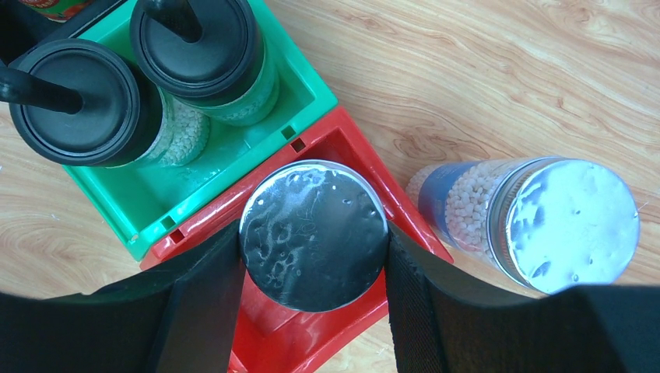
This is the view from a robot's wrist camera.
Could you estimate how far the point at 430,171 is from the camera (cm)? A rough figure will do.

25 cm

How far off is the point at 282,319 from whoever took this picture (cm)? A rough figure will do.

28 cm

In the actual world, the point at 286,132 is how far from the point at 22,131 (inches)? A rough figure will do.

5 in

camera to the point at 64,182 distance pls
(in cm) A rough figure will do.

27 cm

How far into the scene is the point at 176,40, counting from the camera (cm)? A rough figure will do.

16 cm

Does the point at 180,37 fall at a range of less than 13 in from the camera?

yes

